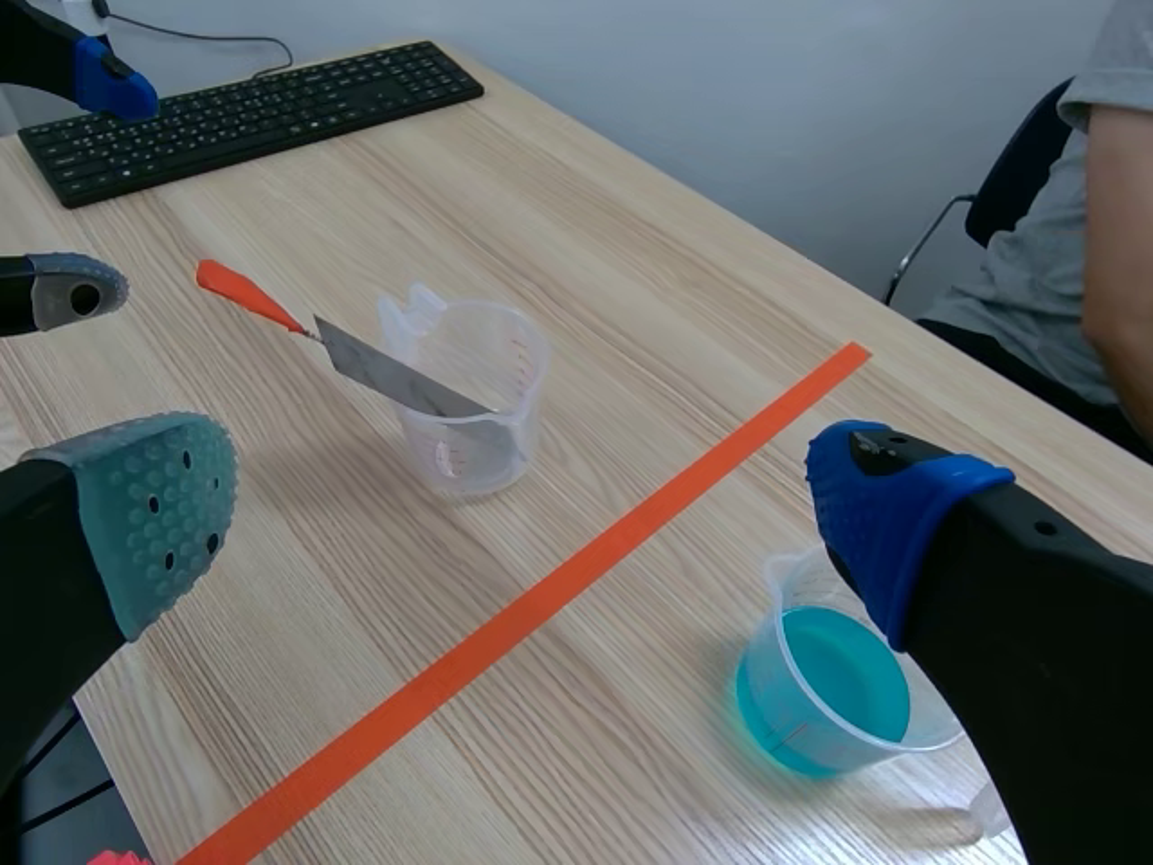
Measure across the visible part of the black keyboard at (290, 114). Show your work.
True size: about 40.4 cm
Edge pixels: (40, 170), (468, 76)
Apparent size = sqrt((468 - 40)^2 + (170 - 76)^2) = 438 px
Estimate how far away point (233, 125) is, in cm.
64.5
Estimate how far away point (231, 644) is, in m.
0.356
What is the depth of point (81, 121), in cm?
61.9
